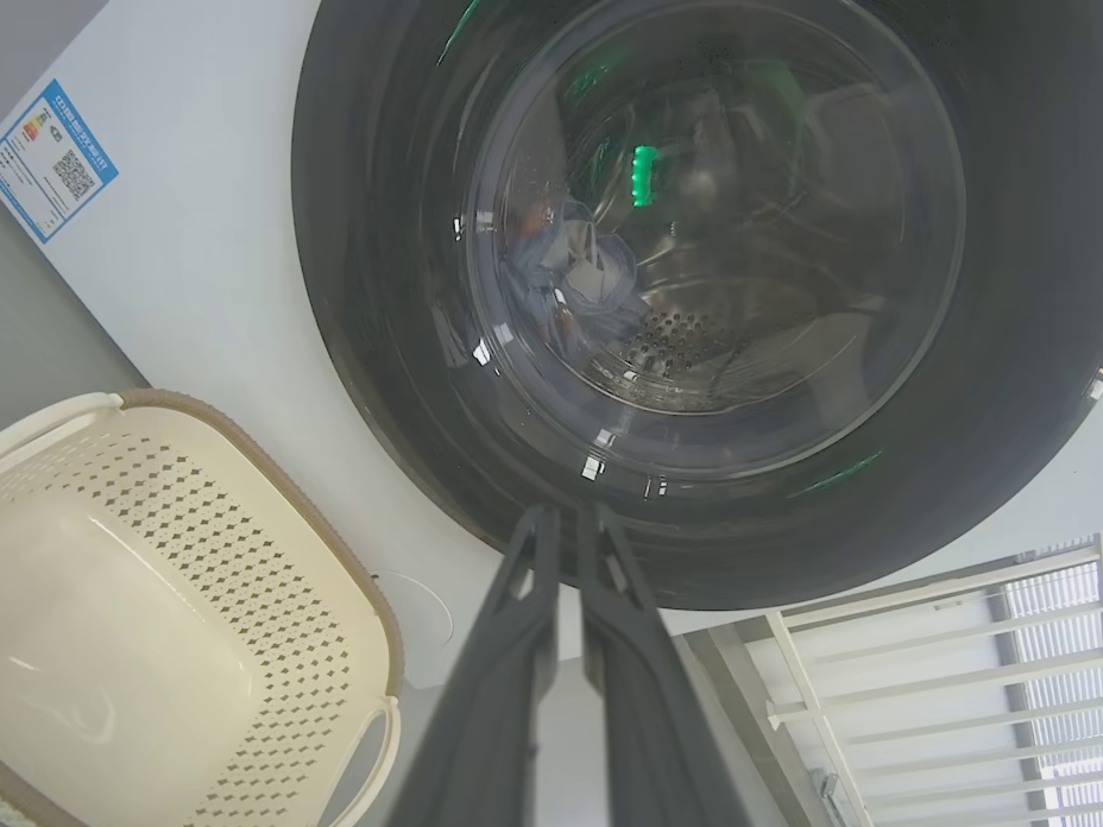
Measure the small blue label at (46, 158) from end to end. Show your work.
Actual size ~ 7.2 cm
Edge pixels: (13, 123), (87, 202)
Size in the image = sqrt((87 - 13)**2 + (202 - 123)**2) = 108 px
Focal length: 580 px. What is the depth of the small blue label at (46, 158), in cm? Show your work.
Depth = focal length * actual size / size in the image = 580 * 7.2 / 108 = 38.7 cm
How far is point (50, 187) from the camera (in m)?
0.393
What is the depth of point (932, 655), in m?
1.420
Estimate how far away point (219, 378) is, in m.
0.453
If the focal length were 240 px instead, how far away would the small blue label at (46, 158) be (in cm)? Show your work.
Depth = focal length * actual size / size in the image = 240 * 7.2 / 108 = 16.0 cm
